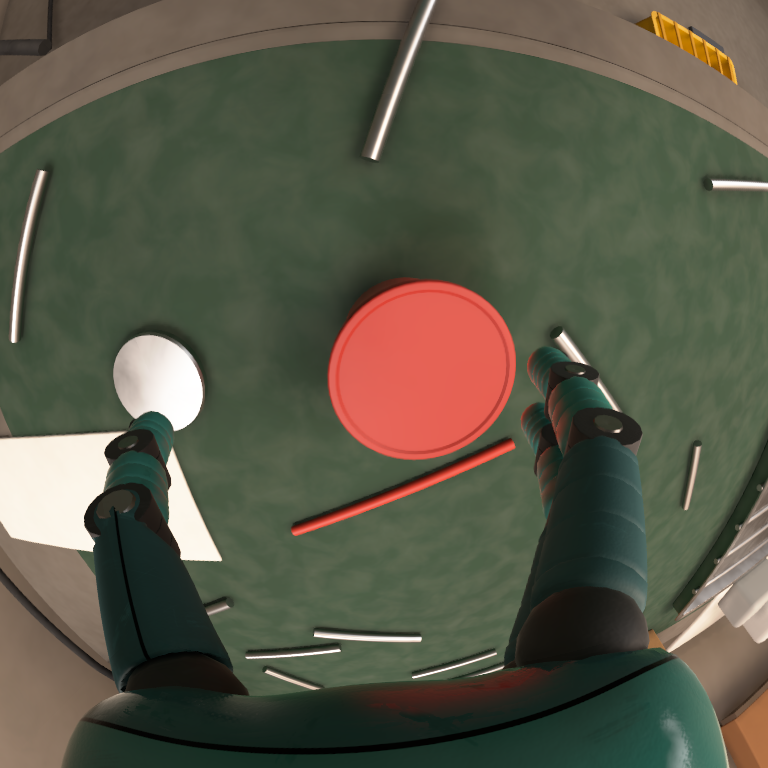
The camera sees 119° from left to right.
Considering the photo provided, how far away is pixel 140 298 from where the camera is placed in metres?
0.27

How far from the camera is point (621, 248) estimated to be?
0.30 meters

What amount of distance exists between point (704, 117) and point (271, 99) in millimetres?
485

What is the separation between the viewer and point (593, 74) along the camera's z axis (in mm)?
224

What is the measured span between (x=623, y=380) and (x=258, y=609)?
1.914 feet

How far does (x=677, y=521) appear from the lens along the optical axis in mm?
519

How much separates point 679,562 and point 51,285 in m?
1.21

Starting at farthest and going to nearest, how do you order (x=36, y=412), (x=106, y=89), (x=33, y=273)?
1. (x=36, y=412)
2. (x=33, y=273)
3. (x=106, y=89)

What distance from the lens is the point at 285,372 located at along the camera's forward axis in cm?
31.7

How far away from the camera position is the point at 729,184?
0.26 meters

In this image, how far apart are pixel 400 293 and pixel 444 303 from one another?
28 millimetres

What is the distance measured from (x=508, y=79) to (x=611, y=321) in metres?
0.26

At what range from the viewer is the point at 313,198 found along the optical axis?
0.26 metres

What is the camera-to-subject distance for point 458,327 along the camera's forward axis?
22.3 cm

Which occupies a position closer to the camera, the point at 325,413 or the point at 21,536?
the point at 325,413

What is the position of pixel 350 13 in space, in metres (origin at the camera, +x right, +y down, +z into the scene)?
(-0.027, -0.304, 0.193)

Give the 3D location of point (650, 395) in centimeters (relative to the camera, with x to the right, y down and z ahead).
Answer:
(33.3, 1.4, 37.9)

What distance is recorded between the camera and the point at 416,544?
1.396 feet

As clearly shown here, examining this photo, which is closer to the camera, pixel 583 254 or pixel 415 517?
pixel 583 254

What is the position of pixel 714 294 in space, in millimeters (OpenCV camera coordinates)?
(427, -116, 333)

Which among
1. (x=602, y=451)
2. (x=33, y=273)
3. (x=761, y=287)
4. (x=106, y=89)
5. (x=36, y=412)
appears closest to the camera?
(x=602, y=451)

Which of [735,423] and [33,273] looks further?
[735,423]

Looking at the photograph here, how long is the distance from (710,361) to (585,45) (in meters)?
0.43
